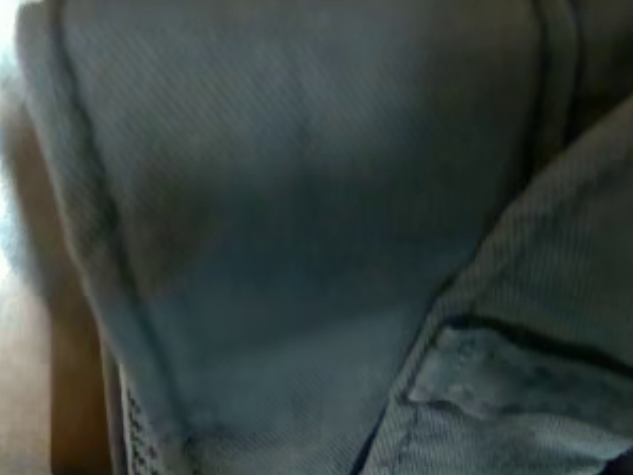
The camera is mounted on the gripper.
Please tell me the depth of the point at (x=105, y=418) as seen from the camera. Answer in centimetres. Somewhere near 9.0 cm.
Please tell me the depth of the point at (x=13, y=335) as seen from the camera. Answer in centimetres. Somewhere near 8.3 cm.
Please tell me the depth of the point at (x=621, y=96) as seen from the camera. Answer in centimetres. Somewhere near 6.9 cm.
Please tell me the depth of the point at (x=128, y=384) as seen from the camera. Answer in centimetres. Somewhere near 8.1 cm.
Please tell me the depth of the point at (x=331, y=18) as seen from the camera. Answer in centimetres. Somewhere near 6.4 cm.
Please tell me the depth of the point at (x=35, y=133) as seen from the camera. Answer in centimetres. Somewhere near 7.1 cm.
